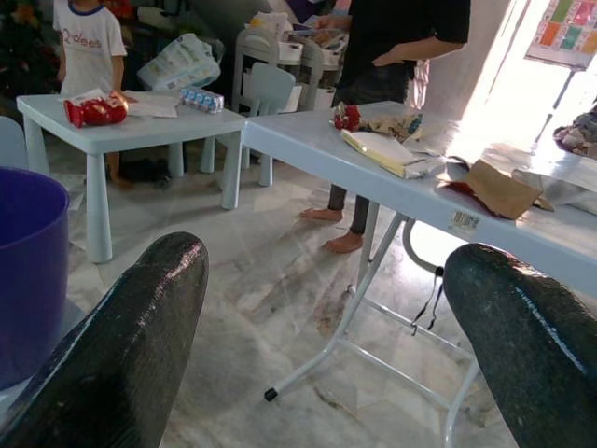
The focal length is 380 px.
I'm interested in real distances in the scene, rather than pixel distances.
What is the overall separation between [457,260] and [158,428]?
0.078 meters

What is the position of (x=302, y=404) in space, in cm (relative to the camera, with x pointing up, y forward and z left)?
(-49.6, 103.8, -0.2)

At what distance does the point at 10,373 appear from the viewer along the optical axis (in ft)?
2.021

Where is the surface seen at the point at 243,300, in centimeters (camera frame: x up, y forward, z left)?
(-26.9, 133.9, 20.5)

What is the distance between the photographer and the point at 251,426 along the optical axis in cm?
96.0

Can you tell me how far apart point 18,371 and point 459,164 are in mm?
824

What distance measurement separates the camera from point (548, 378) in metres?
0.064

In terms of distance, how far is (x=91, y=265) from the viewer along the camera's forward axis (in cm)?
134.9

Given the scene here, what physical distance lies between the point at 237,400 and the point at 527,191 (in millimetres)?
864

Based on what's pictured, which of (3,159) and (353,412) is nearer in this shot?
(3,159)

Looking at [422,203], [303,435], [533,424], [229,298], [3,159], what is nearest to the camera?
[533,424]

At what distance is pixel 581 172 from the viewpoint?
820 millimetres

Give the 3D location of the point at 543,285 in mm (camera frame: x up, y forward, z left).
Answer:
(-12, 74, -48)

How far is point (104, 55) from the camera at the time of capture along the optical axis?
5.134 ft

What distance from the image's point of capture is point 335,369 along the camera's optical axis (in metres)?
1.159

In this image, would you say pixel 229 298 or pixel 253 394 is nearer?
pixel 253 394

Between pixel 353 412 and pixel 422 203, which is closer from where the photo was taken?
pixel 422 203

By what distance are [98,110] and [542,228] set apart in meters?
1.279

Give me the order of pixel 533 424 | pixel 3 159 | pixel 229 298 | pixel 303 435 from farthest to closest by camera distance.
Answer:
pixel 229 298 → pixel 303 435 → pixel 3 159 → pixel 533 424

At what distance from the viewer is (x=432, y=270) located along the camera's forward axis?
0.821 m

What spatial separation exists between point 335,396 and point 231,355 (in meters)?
0.325

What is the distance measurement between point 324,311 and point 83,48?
1.433 meters

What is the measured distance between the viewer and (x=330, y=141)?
0.644 meters
